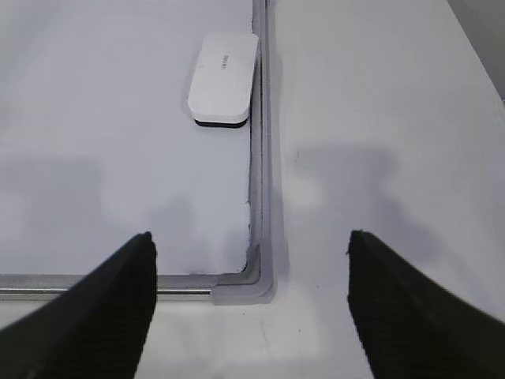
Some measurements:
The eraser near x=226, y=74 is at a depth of 0.403m.
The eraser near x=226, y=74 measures 0.063m across.
